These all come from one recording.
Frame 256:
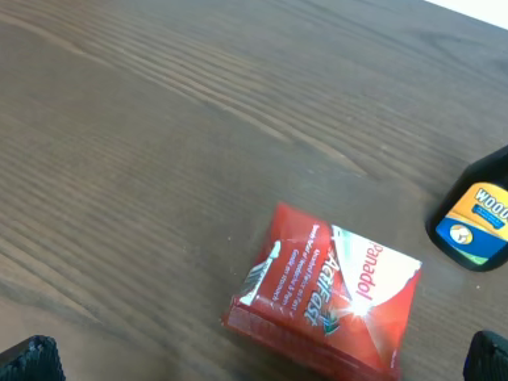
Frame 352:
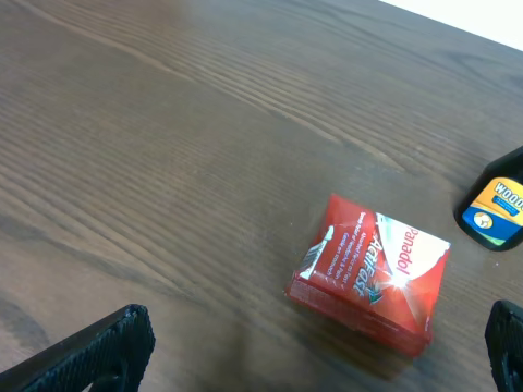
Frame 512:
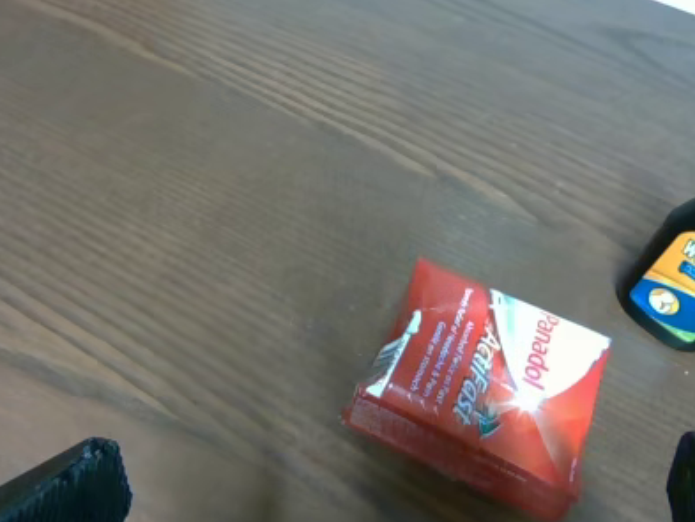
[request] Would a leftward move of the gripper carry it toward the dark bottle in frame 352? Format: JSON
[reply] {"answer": false}
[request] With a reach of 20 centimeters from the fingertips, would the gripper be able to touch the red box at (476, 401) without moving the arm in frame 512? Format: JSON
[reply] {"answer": true}
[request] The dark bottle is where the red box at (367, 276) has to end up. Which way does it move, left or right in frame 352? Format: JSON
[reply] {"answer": "right"}
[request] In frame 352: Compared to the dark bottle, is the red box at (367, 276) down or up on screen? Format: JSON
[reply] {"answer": "down"}
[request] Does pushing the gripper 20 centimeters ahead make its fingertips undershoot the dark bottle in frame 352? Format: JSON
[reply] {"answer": false}
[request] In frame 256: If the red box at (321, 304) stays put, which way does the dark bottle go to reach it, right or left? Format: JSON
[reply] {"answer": "left"}
